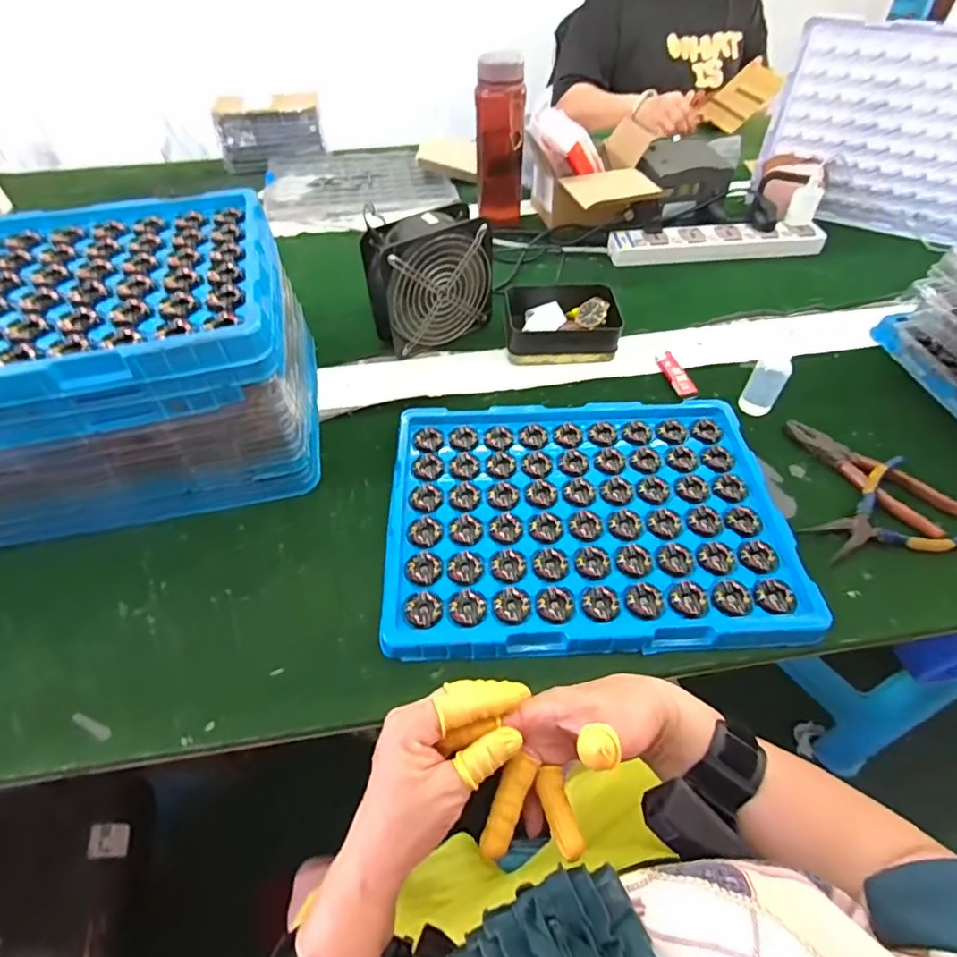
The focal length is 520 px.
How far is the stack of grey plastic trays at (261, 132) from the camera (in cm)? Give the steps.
Opposite edges: (216, 132), (321, 132)
Physical size ≈ 21.3 cm
Size in the image = 321 - 216 = 105 px
Depth = focal length * physical size / size in the image = 520 * 21.3 / 105 = 105.5 cm
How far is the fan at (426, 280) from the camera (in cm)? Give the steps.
Opposite edges: (425, 211), (425, 350)
Physical size ≈ 17.7 cm
Size in the image = 350 - 211 = 139 px
Depth = focal length * physical size / size in the image = 520 * 17.7 / 139 = 66.2 cm
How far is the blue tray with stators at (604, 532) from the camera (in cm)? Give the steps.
Opposite edges: (379, 618), (829, 606)
Physical size ≈ 43.9 cm
Size in the image = sqrt((829 - 379)^2 + (618 - 606)^2) = 450 px
Depth = focal length * physical size / size in the image = 520 * 43.9 / 450 = 50.7 cm
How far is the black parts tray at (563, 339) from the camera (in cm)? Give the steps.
Opposite edges: (506, 324), (623, 324)
Physical size ≈ 15.2 cm
Size in the image = 623 - 506 = 117 px
Depth = focal length * physical size / size in the image = 520 * 15.2 / 117 = 67.6 cm
